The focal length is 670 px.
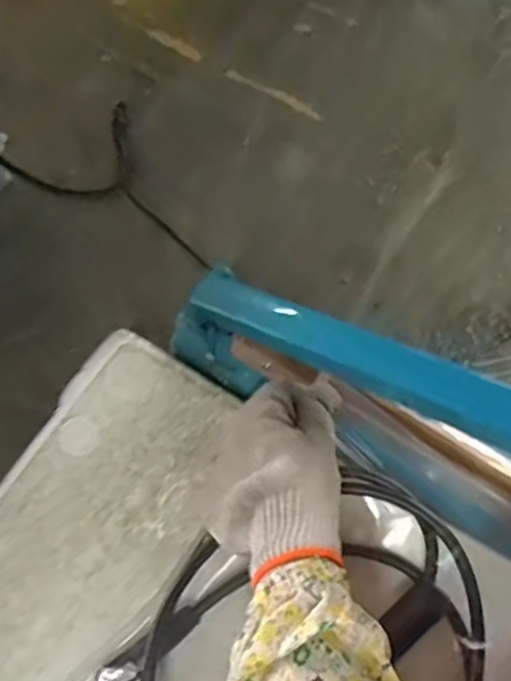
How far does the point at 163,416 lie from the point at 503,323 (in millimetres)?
308

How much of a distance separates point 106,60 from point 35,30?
0.268ft

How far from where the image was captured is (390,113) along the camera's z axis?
687 mm

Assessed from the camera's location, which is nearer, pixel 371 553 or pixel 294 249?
pixel 371 553

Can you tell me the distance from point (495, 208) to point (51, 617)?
1.678 feet

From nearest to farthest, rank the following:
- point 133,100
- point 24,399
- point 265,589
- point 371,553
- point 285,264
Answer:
point 265,589 → point 371,553 → point 24,399 → point 285,264 → point 133,100

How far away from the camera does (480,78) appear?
0.70m

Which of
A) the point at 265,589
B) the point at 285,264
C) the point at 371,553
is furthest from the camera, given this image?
the point at 285,264

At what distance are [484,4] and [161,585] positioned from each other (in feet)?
2.18

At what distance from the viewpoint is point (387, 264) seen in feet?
2.04

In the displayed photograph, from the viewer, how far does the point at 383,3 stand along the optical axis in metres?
0.74

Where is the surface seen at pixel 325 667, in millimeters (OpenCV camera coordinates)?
(34, 162, 310)

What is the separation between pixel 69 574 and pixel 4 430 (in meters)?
0.14

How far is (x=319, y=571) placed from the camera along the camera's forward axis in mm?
346

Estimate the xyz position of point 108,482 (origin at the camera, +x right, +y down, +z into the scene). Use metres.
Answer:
(-0.105, 0.104, 0.490)

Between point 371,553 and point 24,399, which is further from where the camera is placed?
point 24,399

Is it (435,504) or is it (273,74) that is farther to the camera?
(273,74)

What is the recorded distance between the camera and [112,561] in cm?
46.6

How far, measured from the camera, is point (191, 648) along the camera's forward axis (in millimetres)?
439

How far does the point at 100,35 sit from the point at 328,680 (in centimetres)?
66.5

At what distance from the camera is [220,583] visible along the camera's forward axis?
1.495ft

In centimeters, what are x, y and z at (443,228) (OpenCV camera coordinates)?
(17.8, -10.3, 63.1)

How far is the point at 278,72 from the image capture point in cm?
71.3
